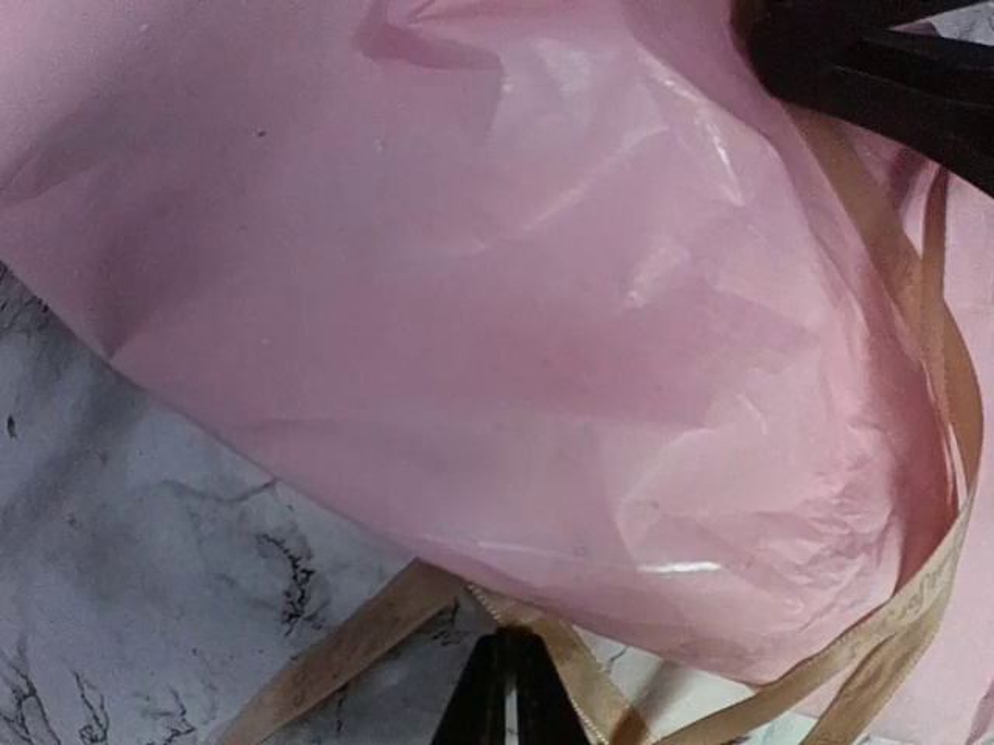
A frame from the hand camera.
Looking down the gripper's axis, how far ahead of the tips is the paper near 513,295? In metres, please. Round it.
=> 0.02 metres
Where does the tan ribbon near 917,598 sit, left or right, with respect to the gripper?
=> right
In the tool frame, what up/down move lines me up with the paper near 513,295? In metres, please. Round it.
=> 0.06 metres up
